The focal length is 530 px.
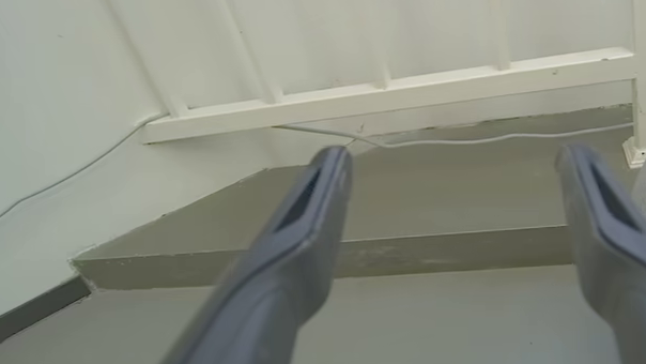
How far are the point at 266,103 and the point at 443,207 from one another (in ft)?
1.121

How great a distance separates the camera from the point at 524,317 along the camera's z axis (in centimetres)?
67.2

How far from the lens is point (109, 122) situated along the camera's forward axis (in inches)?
38.71

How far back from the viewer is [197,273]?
973 millimetres

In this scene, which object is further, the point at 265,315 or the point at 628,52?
the point at 628,52

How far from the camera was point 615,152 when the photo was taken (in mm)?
769

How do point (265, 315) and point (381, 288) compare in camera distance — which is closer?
point (265, 315)

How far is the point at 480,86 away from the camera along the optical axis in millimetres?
739

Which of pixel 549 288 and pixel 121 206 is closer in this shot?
pixel 549 288

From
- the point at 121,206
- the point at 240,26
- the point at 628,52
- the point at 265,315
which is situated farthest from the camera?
the point at 121,206

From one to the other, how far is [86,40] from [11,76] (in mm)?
118

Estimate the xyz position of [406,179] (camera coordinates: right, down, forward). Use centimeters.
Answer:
(14.8, -0.3, 91.9)

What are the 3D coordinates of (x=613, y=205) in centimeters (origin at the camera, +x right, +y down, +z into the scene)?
(5.1, 0.5, 8.6)

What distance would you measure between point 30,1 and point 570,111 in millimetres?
920

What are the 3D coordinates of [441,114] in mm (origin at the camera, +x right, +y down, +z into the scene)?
(238, -135, 1038)

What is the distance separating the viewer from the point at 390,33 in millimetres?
989

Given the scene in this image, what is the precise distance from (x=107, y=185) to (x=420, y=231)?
0.577 m

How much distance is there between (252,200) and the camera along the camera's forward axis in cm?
103.8

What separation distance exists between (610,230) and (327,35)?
1.000 m

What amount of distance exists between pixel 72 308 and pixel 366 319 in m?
0.577

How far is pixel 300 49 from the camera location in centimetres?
106.9

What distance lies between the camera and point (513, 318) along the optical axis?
0.676 m

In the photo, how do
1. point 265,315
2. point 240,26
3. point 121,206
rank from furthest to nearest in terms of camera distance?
point 121,206 → point 240,26 → point 265,315
